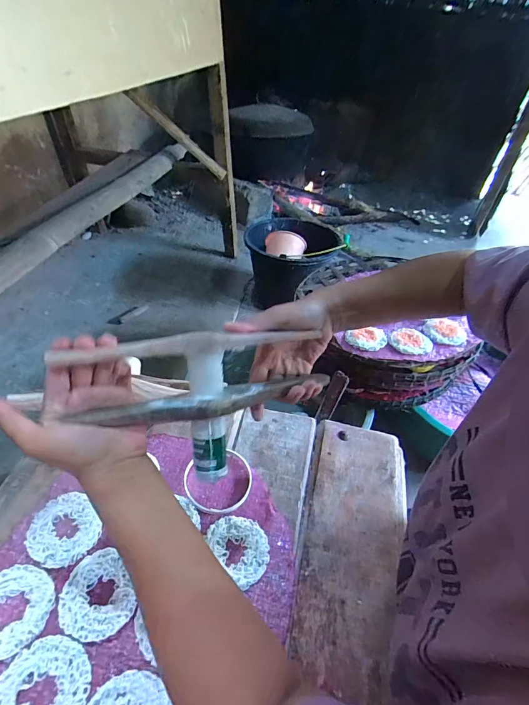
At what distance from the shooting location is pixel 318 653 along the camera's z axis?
1.195ft

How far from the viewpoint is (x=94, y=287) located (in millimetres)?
1357

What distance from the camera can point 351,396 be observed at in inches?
30.40

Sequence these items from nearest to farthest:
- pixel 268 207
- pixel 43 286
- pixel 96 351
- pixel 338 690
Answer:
1. pixel 96 351
2. pixel 338 690
3. pixel 43 286
4. pixel 268 207

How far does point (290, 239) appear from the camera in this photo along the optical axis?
1.183 metres

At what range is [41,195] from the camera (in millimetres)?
1371

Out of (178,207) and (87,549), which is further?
(178,207)

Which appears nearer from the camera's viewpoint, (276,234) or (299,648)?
(299,648)

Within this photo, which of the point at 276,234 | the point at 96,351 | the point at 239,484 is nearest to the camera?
the point at 96,351

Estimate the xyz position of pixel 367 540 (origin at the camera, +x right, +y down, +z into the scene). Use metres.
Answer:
(0.129, 0.236, 0.448)

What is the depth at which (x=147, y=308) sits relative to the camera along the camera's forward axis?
4.018 ft

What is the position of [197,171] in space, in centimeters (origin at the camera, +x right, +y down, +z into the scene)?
(-25.5, -68.6, 135.9)

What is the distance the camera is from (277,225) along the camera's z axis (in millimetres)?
1322

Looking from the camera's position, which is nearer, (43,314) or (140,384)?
(140,384)

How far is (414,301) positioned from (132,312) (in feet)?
3.304

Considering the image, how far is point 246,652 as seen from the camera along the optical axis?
249 mm

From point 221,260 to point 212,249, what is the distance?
0.109 metres

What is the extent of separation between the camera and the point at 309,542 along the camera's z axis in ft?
1.455

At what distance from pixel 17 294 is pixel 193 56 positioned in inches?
38.00

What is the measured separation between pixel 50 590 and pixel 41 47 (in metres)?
0.726

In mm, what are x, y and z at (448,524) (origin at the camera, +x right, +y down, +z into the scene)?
(153, 143, 298)

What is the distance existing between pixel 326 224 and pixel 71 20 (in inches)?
59.30

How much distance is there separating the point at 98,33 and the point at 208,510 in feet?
2.662
